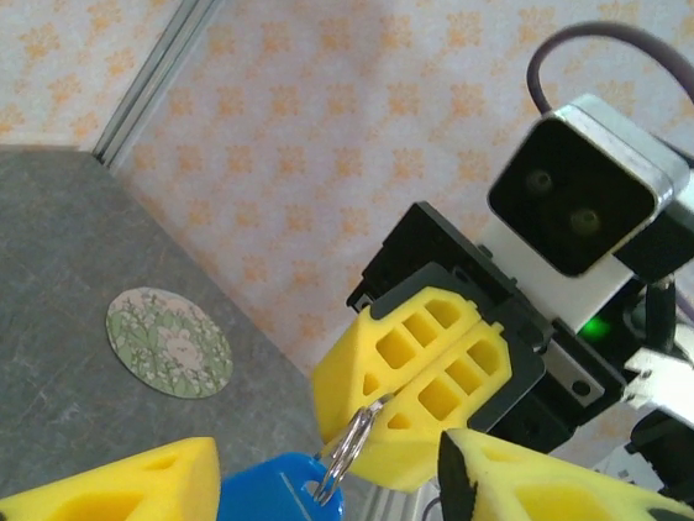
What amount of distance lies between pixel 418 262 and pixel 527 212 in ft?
0.16

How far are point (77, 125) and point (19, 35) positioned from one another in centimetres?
20.5

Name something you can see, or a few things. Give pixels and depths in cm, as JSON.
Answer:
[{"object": "round green coaster", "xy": [169, 341], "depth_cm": 61.8}]

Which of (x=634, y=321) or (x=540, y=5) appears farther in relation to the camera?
(x=540, y=5)

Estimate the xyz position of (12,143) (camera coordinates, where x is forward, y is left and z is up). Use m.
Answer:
(0.683, 0.483, 0.169)

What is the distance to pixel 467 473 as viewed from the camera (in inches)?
2.94

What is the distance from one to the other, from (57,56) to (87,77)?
2.75 inches

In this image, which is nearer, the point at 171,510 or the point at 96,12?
the point at 171,510

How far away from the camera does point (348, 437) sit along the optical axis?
12.0 centimetres

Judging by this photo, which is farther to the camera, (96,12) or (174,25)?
(174,25)

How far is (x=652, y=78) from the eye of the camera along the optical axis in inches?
25.16

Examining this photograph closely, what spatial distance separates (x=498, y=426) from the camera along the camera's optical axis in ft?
0.61

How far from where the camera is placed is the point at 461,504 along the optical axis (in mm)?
79

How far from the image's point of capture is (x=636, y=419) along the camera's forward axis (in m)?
0.72

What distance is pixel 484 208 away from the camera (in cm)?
72.8

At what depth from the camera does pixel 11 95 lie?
63.3cm

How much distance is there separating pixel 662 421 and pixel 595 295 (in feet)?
1.16

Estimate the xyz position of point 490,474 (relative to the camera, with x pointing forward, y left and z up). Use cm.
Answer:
(7.2, -2.1, -3.2)
